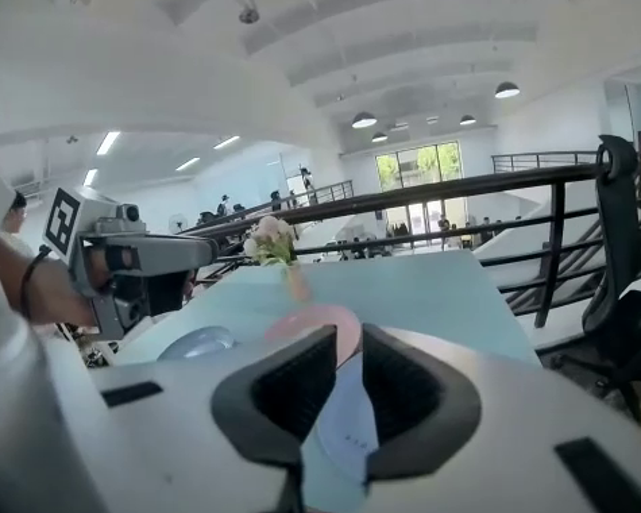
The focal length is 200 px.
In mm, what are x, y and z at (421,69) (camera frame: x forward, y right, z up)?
(3183, 2261, 4337)

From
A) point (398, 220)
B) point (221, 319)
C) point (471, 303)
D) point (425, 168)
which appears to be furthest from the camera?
point (398, 220)

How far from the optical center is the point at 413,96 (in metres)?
4.314

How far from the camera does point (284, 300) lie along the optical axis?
74.2 centimetres

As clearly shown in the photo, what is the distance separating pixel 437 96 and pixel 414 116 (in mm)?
912

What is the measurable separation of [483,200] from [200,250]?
7.666m

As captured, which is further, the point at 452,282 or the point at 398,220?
the point at 398,220

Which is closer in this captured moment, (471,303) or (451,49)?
(471,303)

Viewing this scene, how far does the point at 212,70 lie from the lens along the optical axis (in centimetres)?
202.9

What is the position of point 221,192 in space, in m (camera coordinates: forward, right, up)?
(5.906, -3.093, 1.898)

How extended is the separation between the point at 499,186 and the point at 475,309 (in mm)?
589

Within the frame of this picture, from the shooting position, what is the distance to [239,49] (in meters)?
2.229

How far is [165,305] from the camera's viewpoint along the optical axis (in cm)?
21.2

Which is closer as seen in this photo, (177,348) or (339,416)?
(339,416)

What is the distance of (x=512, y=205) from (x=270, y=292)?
7.465 meters

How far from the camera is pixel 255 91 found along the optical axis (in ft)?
9.448

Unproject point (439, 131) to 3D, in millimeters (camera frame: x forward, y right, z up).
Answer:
(4822, 3574, 3769)

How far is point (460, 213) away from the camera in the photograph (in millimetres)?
6089

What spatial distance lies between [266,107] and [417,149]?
4568 mm

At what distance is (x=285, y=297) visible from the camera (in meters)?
0.754

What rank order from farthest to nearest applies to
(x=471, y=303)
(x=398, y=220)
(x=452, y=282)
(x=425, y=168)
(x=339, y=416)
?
(x=398, y=220)
(x=425, y=168)
(x=452, y=282)
(x=471, y=303)
(x=339, y=416)

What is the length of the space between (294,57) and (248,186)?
372.0cm

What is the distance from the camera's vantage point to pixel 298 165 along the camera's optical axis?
209.99 inches
